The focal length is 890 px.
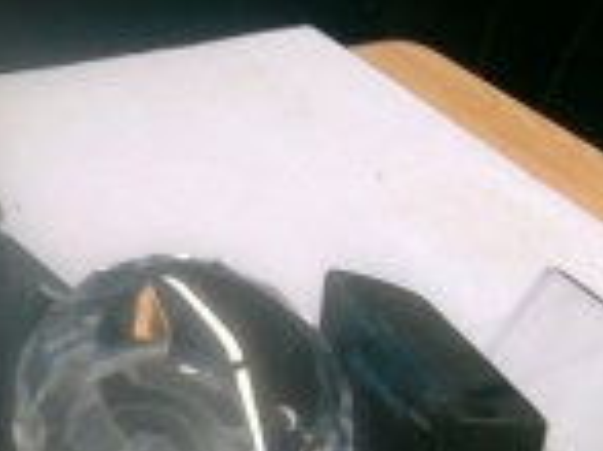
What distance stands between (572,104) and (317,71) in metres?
1.003

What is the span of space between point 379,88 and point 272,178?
0.449 feet

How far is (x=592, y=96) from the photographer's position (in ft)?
4.935

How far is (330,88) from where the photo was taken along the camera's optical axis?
1.839ft

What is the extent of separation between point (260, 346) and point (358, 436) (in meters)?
0.014

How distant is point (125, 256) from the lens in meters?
0.385

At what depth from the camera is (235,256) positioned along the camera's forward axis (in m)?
0.403

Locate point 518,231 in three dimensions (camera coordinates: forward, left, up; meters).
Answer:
(0.469, -0.102, -0.004)

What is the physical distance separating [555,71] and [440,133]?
0.988 m

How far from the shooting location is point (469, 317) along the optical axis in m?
0.402

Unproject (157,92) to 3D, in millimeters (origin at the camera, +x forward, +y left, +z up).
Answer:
(514, 83, 76)

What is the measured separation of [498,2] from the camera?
1518 mm

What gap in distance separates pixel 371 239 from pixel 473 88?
0.239 meters

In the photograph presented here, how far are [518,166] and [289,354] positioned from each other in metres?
0.487

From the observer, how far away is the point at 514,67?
59.79 inches

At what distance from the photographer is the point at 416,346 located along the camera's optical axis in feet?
0.293

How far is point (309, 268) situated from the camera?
40.7 cm

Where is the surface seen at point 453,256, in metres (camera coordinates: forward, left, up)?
(0.439, -0.067, -0.015)
